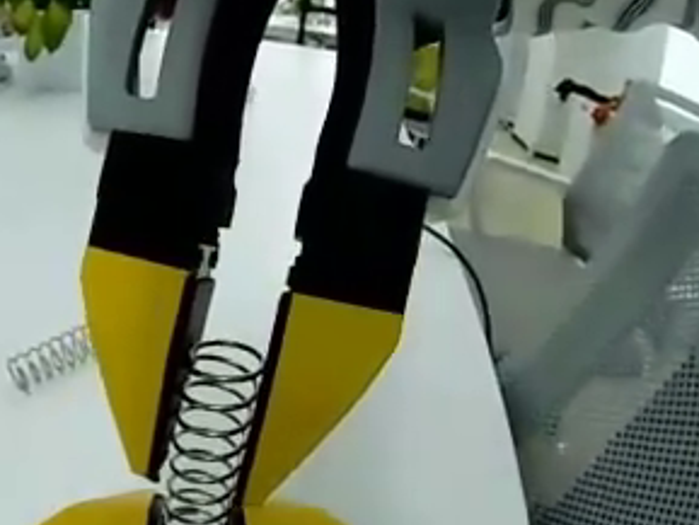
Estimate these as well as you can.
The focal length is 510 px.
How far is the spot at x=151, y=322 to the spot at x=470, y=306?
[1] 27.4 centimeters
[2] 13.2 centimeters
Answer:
1
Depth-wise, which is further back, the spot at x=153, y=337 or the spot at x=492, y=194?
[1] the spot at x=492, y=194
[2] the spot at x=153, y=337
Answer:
1
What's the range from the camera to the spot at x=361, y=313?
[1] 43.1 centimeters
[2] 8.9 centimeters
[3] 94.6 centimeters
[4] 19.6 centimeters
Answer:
2
